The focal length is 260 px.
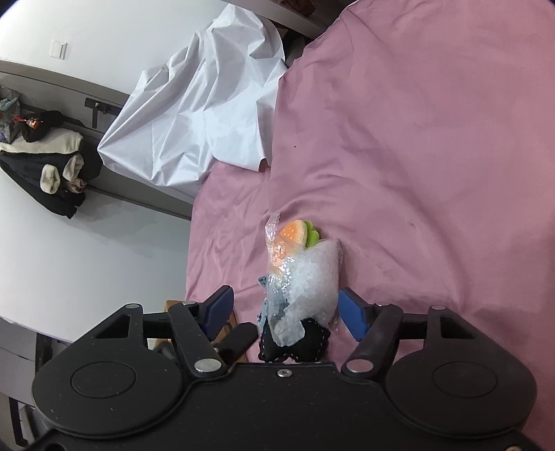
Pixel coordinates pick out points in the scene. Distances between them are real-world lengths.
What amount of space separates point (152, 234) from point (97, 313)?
586mm

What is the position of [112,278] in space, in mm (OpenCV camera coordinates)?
(-936, 265, 1157)

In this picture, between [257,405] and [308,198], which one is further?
[308,198]

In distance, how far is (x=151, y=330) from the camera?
0.262 ft

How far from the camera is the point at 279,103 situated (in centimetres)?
34.6

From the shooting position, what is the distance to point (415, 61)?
170mm

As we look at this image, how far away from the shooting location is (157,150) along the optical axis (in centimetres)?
62.6

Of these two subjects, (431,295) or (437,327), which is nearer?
(437,327)

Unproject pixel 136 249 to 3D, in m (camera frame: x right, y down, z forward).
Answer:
(-0.860, 0.116, 1.318)

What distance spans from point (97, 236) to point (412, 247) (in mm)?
1539

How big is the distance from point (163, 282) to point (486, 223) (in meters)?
1.509

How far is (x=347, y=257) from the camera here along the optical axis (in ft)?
0.635

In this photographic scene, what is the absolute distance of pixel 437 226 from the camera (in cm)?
13.4

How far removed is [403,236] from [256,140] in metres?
0.260

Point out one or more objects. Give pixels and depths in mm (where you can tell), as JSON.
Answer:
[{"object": "burger plush", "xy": [298, 234]}, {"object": "wrapped roll", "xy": [312, 277], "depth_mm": 168}]

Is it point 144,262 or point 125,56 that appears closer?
point 125,56

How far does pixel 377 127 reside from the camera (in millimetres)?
192

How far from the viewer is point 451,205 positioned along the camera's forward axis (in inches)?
5.09
